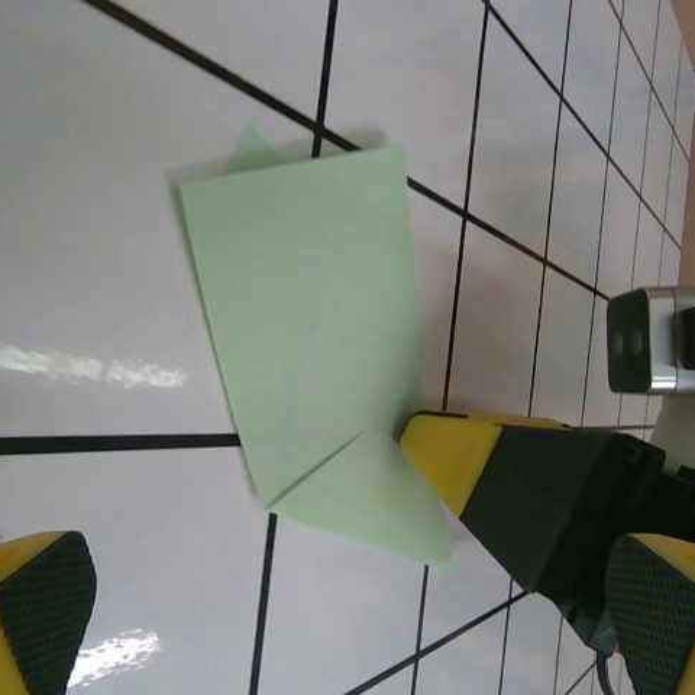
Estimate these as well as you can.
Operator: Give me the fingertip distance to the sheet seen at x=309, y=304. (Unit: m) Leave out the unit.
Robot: 0.106
